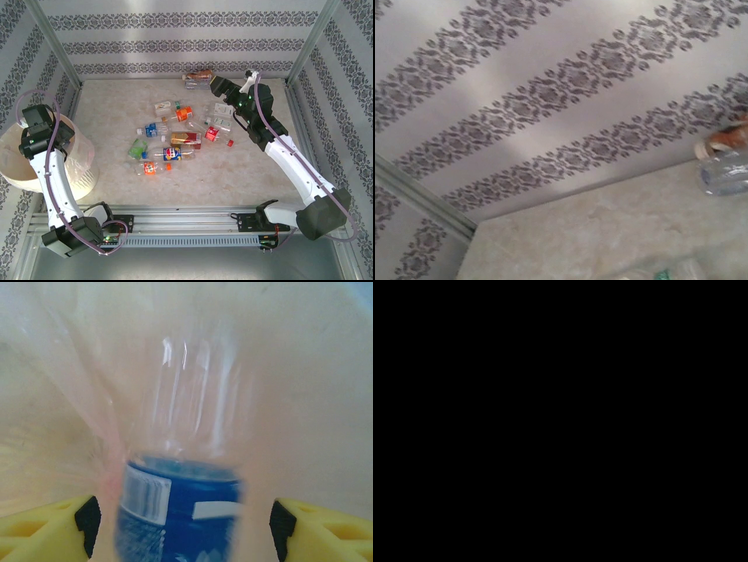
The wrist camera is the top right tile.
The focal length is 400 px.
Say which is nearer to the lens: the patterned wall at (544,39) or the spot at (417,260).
The patterned wall at (544,39)
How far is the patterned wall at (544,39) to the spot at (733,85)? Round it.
10 in
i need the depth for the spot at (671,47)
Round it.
19 in
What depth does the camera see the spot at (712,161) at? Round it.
20 in
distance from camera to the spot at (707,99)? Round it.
21 in
